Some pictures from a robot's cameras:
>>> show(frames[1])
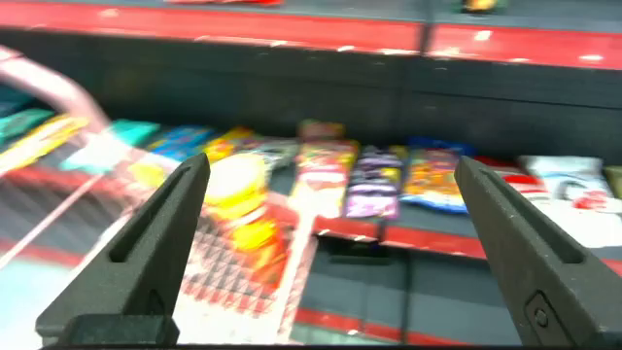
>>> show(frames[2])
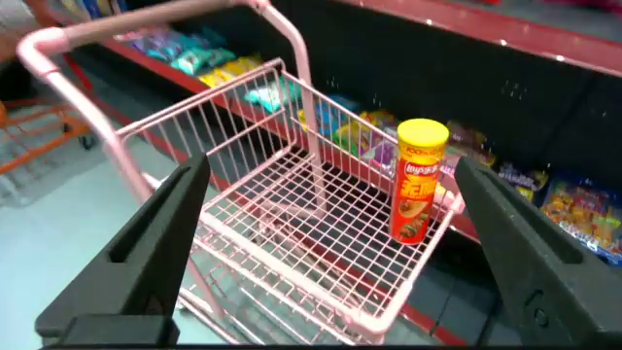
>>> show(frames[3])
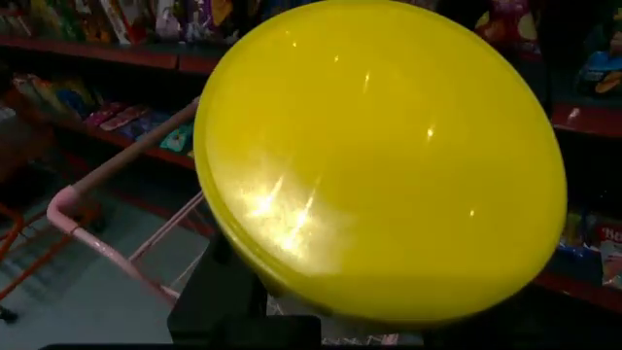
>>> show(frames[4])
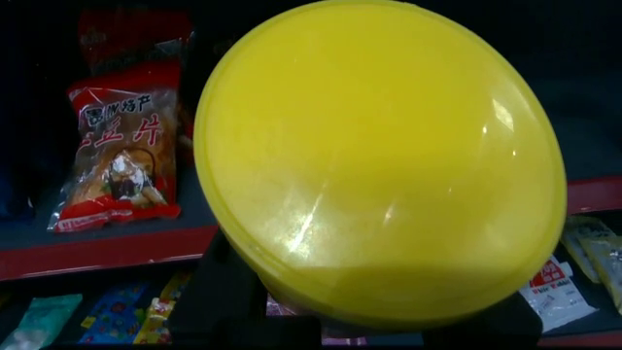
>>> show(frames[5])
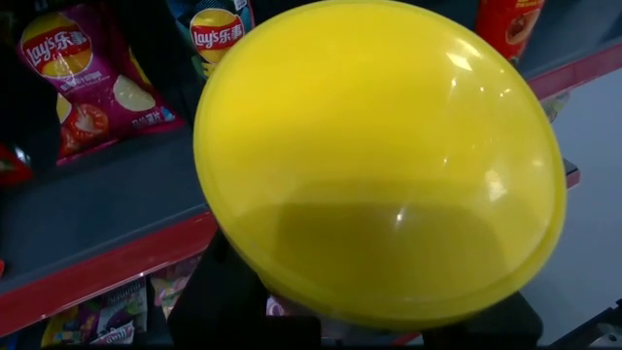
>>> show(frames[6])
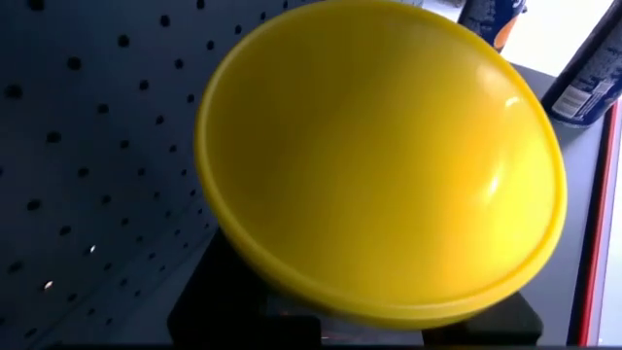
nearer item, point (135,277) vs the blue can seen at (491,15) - Point (135,277)
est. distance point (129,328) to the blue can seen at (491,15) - 45.1 cm
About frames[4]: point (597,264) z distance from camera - 70.8 cm
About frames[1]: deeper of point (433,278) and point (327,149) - Point (433,278)
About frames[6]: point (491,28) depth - 34.0 cm
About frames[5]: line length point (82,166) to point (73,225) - 10.8 cm
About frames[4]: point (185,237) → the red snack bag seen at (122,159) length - 14.8 cm
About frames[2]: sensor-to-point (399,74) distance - 93.6 cm
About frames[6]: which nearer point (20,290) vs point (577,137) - Point (20,290)
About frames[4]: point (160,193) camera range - 41.8 cm
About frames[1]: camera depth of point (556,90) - 71.8 cm
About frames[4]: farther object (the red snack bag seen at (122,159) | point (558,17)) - Point (558,17)
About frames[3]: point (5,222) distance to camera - 165.9 cm
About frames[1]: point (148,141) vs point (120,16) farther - Point (148,141)
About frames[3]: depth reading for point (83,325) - 134.0 cm
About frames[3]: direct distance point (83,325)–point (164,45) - 122.1 cm
